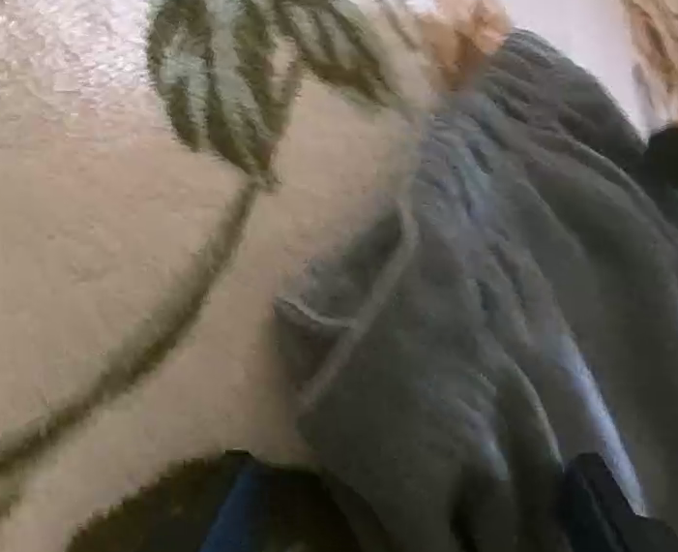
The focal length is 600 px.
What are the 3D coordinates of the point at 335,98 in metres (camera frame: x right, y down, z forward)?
(-0.002, -0.050, 0.162)

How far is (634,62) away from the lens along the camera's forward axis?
0.340 m

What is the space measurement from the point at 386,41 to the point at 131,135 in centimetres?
9.8

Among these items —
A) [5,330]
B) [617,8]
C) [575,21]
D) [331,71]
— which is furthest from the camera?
[617,8]

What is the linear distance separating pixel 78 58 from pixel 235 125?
1.63 inches

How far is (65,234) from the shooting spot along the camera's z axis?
11.2cm

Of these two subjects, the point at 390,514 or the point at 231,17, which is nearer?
the point at 390,514

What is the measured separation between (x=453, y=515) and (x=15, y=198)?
0.113 meters

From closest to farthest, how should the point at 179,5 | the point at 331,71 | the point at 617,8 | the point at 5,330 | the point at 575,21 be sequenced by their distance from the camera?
the point at 5,330, the point at 179,5, the point at 331,71, the point at 575,21, the point at 617,8

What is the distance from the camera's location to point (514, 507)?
0.120 metres

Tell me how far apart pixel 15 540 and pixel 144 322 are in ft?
0.175

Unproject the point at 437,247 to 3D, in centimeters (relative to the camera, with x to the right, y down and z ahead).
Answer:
(2.1, -0.6, 12.9)

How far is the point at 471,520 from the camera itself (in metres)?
0.119

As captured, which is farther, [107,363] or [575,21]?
[575,21]

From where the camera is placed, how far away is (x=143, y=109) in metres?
0.125

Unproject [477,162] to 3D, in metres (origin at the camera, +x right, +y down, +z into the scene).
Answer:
(0.037, -0.031, 0.157)

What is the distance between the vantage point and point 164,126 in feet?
0.417

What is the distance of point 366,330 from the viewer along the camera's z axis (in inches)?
4.60

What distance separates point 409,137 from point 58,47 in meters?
0.106

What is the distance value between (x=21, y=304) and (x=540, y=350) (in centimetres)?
11.7

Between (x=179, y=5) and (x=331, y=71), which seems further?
(x=331, y=71)

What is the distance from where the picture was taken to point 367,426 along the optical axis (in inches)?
4.52

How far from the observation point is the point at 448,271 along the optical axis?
0.128 meters
